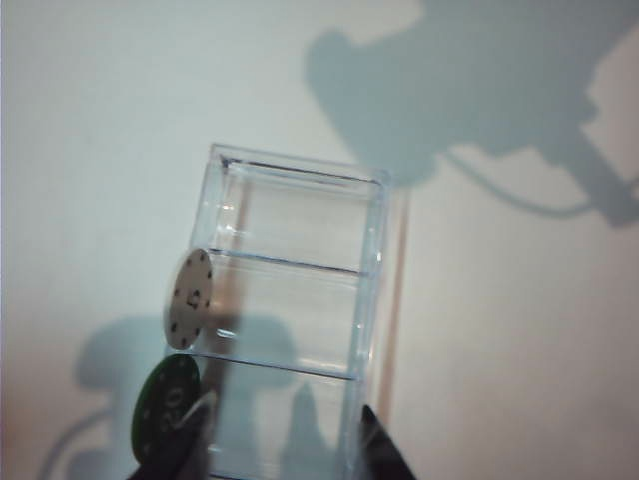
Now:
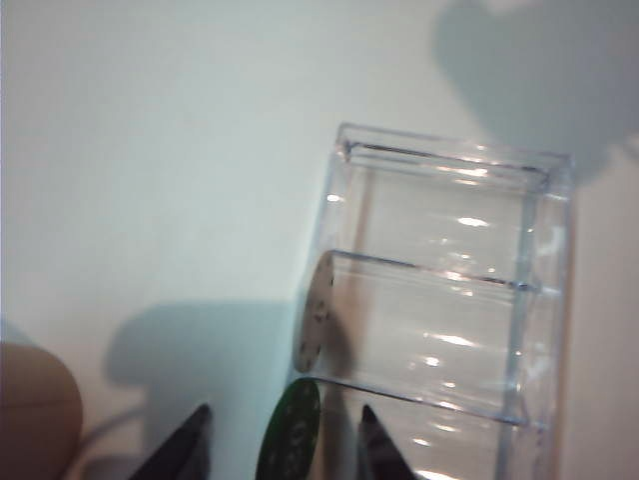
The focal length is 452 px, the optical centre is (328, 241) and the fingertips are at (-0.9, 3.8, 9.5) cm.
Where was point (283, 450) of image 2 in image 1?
[157, 409]
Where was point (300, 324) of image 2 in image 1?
[168, 307]
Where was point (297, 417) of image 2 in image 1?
[172, 384]
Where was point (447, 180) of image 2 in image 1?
[309, 189]
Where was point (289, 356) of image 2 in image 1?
[163, 335]
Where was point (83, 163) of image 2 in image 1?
out of view
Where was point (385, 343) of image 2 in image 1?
[257, 324]
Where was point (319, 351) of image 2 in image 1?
[197, 332]
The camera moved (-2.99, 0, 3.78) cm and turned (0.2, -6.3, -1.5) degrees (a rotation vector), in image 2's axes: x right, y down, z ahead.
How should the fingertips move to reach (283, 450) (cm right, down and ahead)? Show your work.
In image 1: (157, 409)
Lens distortion: small
Corrected for the turn = (157, 409) rotated by (-0.2, 6.3, 1.5) degrees = (207, 401)
Parallax in x = 207 - 283 = -76 px
Pixels from centre = 207 - 328 = -121 px
Depth = (focal length × move right - pixels from centre × move ahead) / parallax = (452 × (-2.99) - (-121) × 3.78) / (-76) = (-1351.48 - (-457.38)) / (-76) = -894.1 / (-76) = 11.8 cm
Right of the camera = (x - centre x) × depth / focal length = (283 - 328) × 11.8 / 452 = -1.2 cm
Down from the camera = (y - centre y) × depth / focal length = (450 - 241) × 11.8 / 452 = 5.5 cm
From the fingertips = (right, down, depth) - fingertips = (-1.2, 5.5, 11.8) - (-0.9, 3.8, 9.5) = (-0.3, 1.7, 2.3) cm
Between the fingers? no
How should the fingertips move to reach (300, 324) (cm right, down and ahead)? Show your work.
In image 1: (168, 307)
Lens distortion: small
Corrected for the turn = (168, 307) rotated by (-0.2, 6.3, 1.5) degrees = (220, 303)
Parallax in x = 220 - 300 = -80 px
Pixels from centre = 220 - 328 = -108 px
Depth = (focal length × move right - pixels from centre × move ahead) / parallax = (452 × (-2.99) - (-108) × 3.78) / (-80) = (-1351.48 - (-408.24)) / (-80) = -943.24 / (-80) = 11.8 cm
Right of the camera = (x - centre x) × depth / focal length = (300 - 328) × 11.8 / 452 = -0.7 cm
Down from the camera = (y - centre y) × depth / focal length = (324 - 241) × 11.8 / 452 = 2.2 cm
From the fingertips = (right, down, depth) - fingertips = (-0.7, 2.2, 11.8) - (-0.9, 3.8, 9.5) = (0.2, -1.6, 2.3) cm
Between the fingers? no
